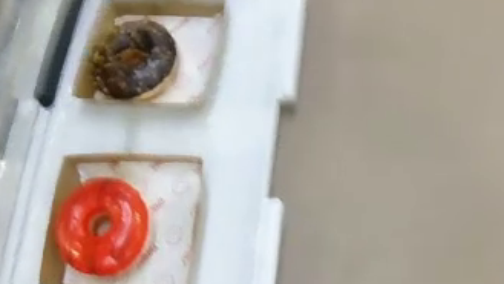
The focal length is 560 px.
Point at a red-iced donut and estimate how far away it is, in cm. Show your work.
Location: (104, 218)
Endpoints: (102, 178), (102, 275)
Size in the image = 275 - 178 = 97 px
Actual size: about 8.9 cm
Depth = focal length * actual size / size in the image = 560 * 8.9 / 97 = 51.4 cm
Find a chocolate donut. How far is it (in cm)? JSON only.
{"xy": [135, 57], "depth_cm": 54.5}
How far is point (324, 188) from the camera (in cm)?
49.9
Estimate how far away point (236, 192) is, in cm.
50.5
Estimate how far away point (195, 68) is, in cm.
55.6
